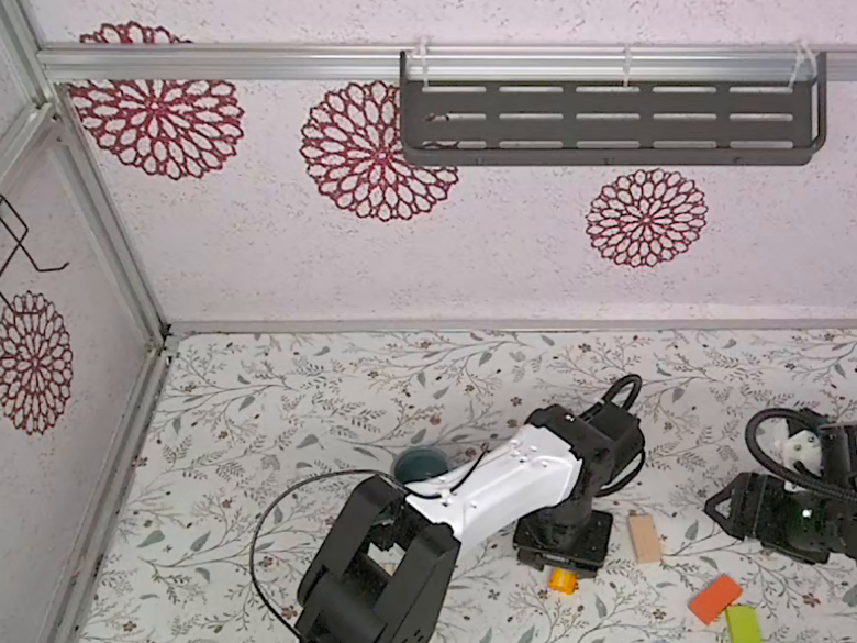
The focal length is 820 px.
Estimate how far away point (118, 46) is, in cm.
93.8
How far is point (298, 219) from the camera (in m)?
1.132
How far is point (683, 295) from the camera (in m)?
1.260
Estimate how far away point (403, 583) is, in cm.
57.9
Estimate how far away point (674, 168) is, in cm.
110.0
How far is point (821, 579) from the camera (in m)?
0.975
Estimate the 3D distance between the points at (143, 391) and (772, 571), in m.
0.923
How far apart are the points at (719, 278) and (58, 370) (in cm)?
91.9
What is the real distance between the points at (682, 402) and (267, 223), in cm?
63.5
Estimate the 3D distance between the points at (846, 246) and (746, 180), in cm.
19.7
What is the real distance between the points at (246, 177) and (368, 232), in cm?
17.4
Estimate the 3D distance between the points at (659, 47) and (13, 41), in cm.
72.3
